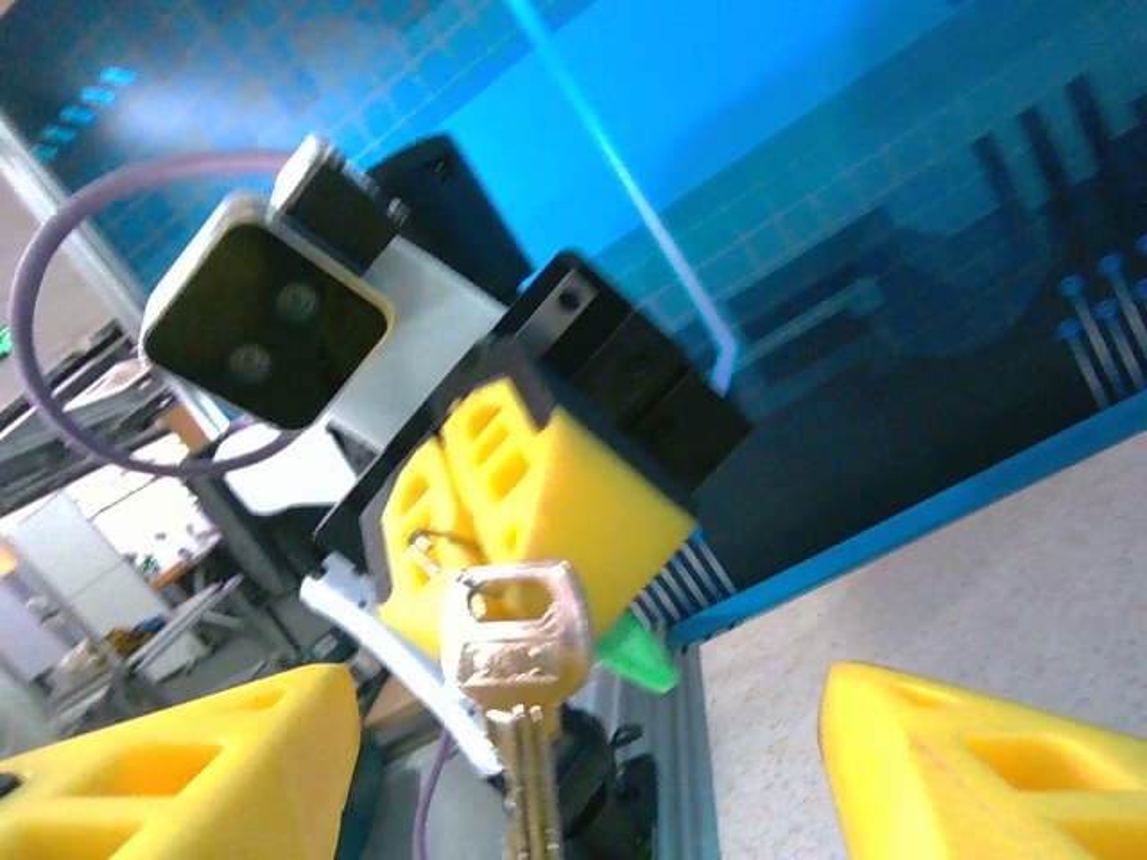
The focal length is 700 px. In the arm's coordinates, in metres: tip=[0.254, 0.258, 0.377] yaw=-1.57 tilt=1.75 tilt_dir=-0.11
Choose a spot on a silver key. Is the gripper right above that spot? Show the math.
Silver key: at (517, 654)
Spot straight below the gripper: below the image
Gap right in the image ≈ -0.008 m
Gap up in the image ≈ 0.008 m
Image right, in the arm's axes = (cos(yaw), sin(yaw)) = (cos(-1.57), sin(-1.57)) = (0.001, -1.000)
Image up, in the arm's axes = (-sin(yaw), cos(yaw)) = (1.000, 0.001)
Move = gap right × image right + gap up × image up = -0.008 × (0.001, -1.000) + 0.008 × (1.000, 0.001) = (0.008, 0.008) m
Target = tip + move = (0.254, 0.258) + (0.008, 0.008) = (0.262, 0.266) m
Length of the move = √(0.008² + 0.008²) = 0.011 m
Lined up (within 0.02 m)? 0.011 < 0.02, so yes
